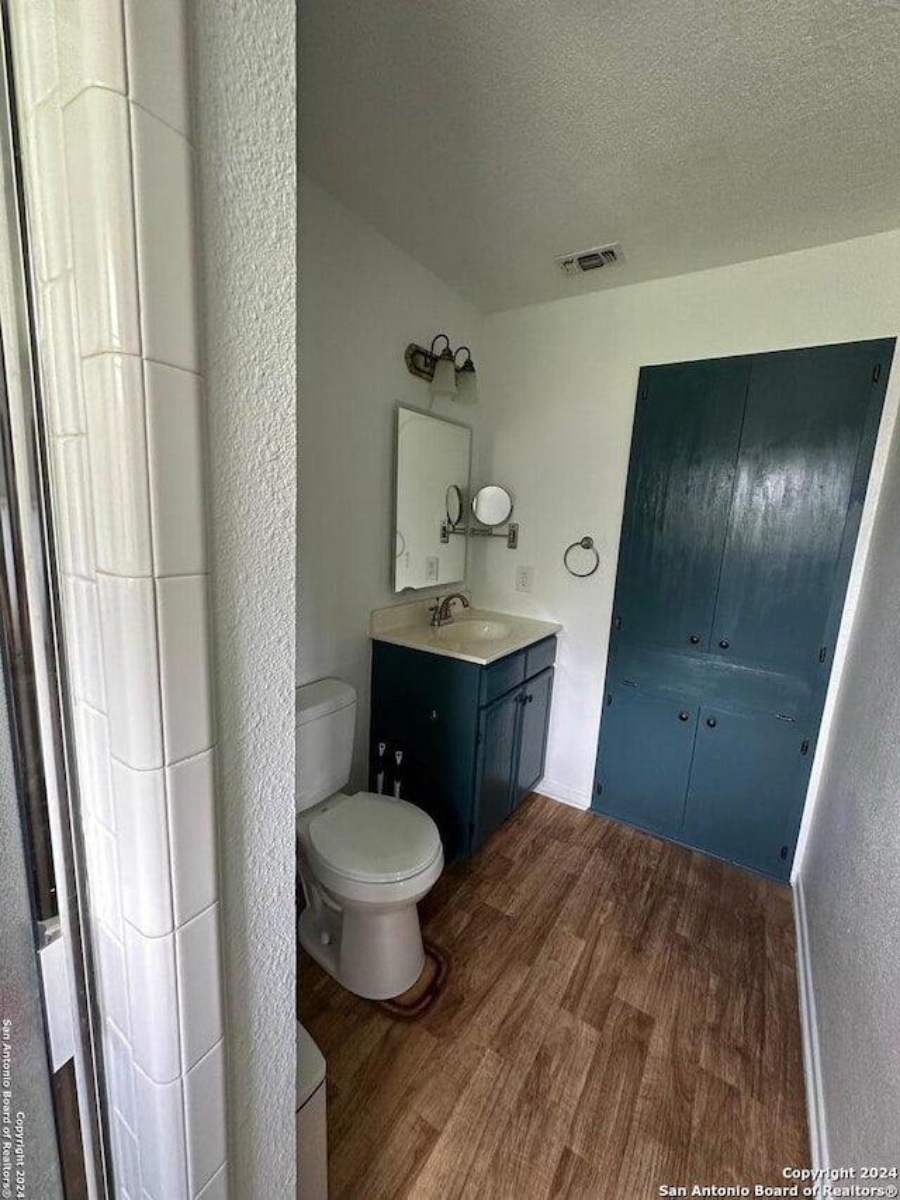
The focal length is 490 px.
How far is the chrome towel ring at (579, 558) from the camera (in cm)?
226.6
